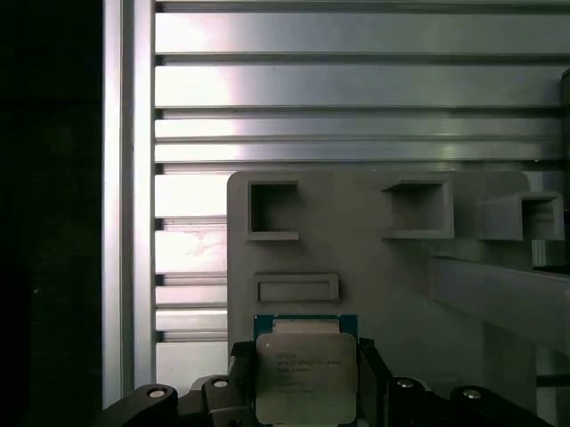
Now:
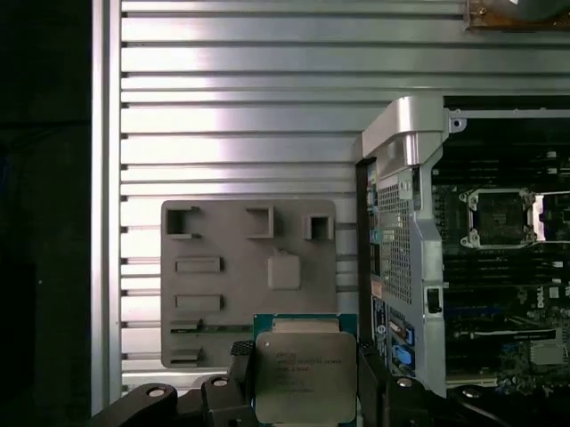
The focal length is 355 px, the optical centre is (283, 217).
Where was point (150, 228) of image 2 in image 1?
[206, 222]
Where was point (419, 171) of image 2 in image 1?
out of view
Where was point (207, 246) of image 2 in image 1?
[312, 257]
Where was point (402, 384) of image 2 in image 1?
on the gripper
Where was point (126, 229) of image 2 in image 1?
[163, 223]
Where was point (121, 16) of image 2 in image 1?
out of view
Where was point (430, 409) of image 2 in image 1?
on the gripper
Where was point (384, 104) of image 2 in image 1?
out of view
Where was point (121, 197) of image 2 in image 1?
[155, 167]
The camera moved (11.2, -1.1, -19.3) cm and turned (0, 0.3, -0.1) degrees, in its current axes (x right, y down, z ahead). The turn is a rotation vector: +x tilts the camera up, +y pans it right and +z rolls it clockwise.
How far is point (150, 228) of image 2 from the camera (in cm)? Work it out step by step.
Match in image 1: (206, 222)
Lens distortion: small
With the camera's turn undone = (206, 222) rotated by (0, -0.3, 0.1) degrees = (204, 222)
Parallax in x = 204 - 150 = 54 px
Pixels from centre = 204 - 283 = -79 px
Depth = (focal length * move right - pixels from centre * move ahead) / parallax = (355 * 11.2 - (-79) * (-19.3)) / 54 = (3976 - 1524.7) / 54 = 2451.3 / 54 = 45.4 cm
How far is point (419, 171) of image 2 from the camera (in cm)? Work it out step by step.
Match in image 1: out of view, so can't triangulate
Depth by eye ~ 30.1 cm
